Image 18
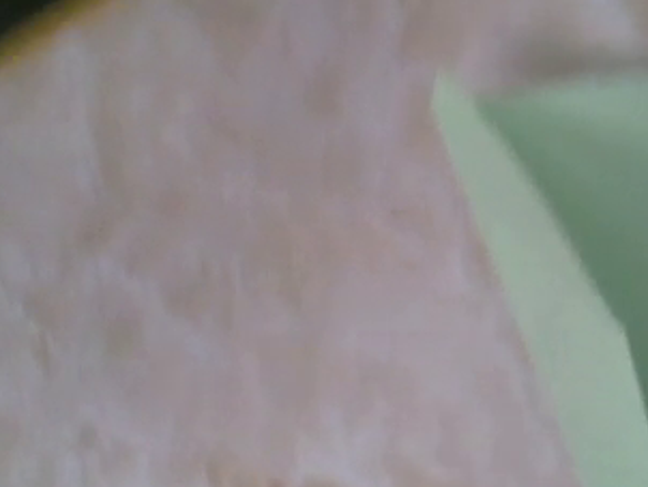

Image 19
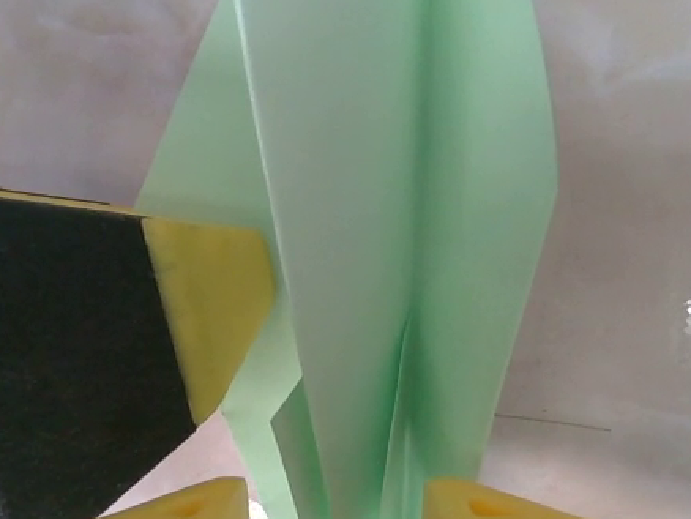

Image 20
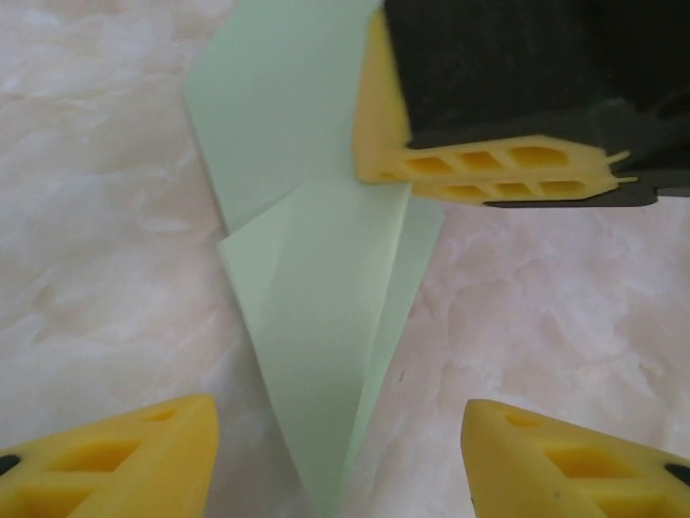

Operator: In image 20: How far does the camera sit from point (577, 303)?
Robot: around 187 mm
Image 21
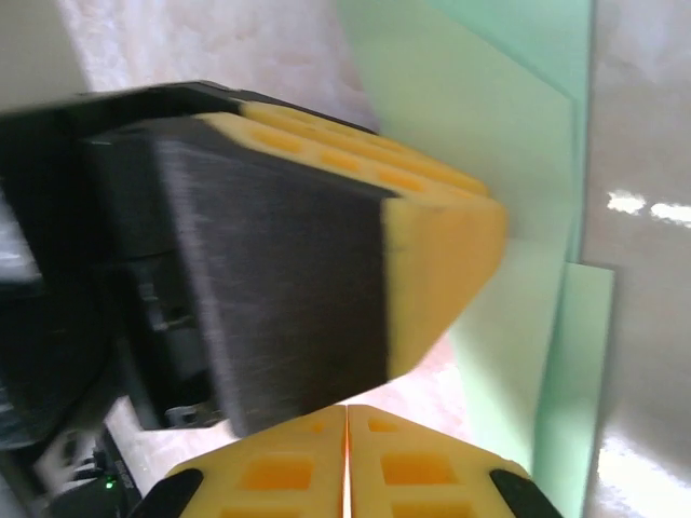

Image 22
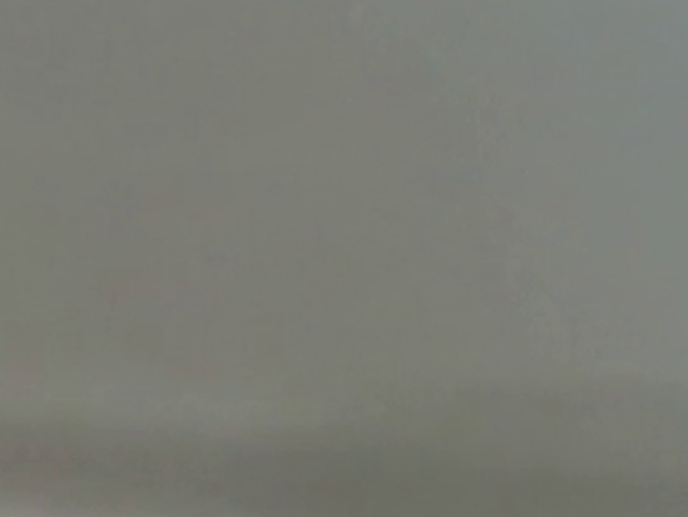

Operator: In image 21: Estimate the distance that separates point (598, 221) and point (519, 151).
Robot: around 24 mm
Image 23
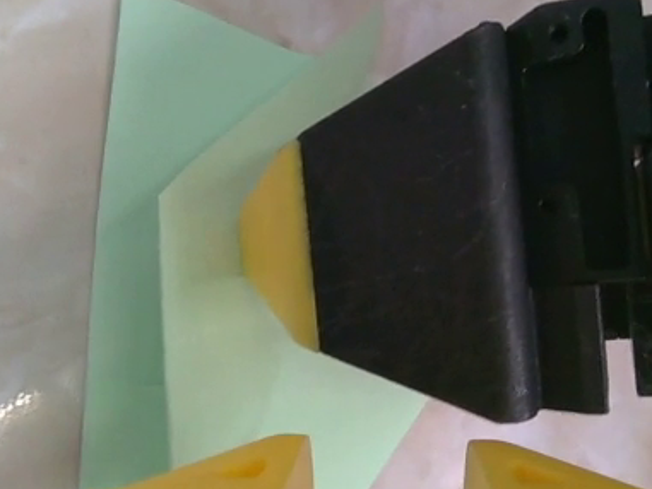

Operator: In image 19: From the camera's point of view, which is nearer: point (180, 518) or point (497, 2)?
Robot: point (180, 518)
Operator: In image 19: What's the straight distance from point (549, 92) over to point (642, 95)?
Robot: around 16 mm
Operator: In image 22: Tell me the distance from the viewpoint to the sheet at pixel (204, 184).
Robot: around 80 mm
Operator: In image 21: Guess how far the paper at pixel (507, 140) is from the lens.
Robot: around 103 mm
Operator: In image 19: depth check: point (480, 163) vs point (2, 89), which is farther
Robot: point (2, 89)
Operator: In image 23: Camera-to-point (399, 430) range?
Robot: around 186 mm
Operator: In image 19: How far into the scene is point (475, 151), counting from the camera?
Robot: around 117 mm
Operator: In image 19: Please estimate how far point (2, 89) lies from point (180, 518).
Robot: around 137 mm
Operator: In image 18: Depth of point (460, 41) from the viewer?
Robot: around 265 mm
